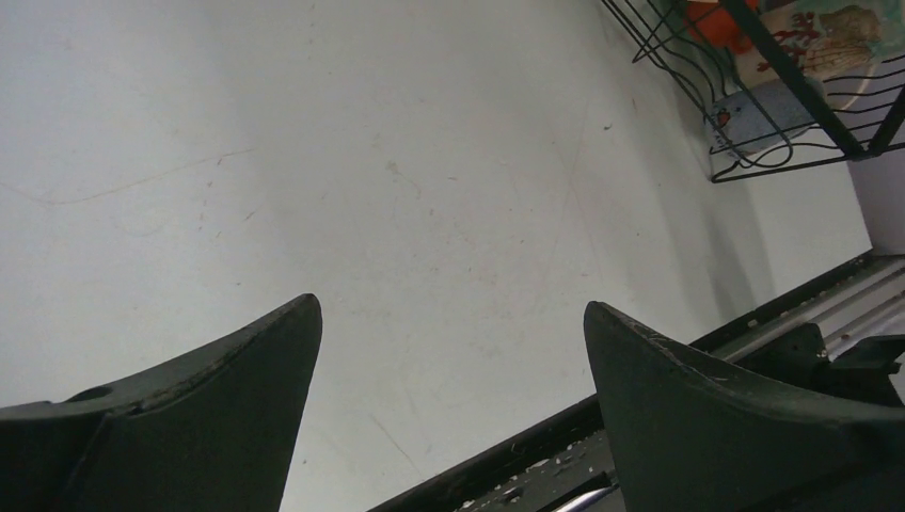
Question: State whether the dish rack at (846, 132) appears left or right of the gripper.
A. right B. left
Answer: A

Question: gripper pushed 3.9 inches where it points... still short of the dish rack at (846, 132)?
A. No B. Yes
Answer: B

